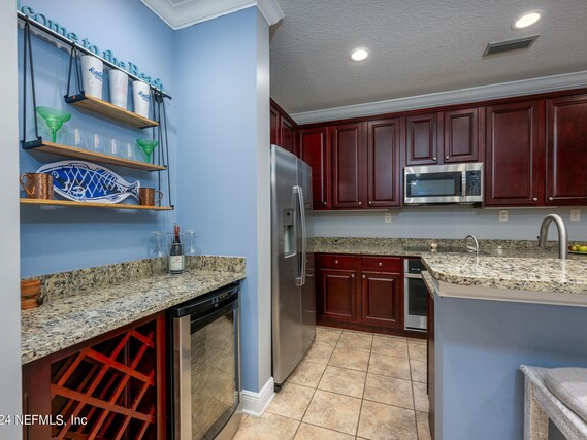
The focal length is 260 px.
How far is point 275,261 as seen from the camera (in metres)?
1.88

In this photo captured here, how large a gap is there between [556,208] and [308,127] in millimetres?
2907

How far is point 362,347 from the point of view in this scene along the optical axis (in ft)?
8.41

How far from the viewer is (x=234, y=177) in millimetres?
1765

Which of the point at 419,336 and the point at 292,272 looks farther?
the point at 419,336

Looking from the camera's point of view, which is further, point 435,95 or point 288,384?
point 435,95

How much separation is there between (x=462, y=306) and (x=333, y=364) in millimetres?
1677

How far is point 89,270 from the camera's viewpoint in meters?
1.42

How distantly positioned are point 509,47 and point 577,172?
1.38m

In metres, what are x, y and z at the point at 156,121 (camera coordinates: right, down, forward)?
(-0.91, -0.66, 1.78)

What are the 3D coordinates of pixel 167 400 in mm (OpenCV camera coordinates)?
(-567, 818, 1205)

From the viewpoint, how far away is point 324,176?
10.7 feet

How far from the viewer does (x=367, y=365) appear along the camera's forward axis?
7.37ft

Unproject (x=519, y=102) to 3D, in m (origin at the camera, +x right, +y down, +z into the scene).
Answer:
(2.29, -1.19, 2.55)

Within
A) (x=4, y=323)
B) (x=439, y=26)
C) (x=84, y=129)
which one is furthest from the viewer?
(x=439, y=26)

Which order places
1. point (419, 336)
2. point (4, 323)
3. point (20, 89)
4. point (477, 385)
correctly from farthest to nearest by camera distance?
point (419, 336) → point (20, 89) → point (477, 385) → point (4, 323)

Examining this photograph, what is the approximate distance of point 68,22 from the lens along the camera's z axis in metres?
1.36

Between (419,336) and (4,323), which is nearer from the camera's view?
(4,323)

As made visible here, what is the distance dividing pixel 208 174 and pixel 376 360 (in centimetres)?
213

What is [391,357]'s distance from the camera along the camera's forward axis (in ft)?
7.79

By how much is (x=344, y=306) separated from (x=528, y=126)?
2673mm

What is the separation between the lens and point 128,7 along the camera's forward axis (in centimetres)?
165

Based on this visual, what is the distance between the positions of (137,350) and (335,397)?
136 cm
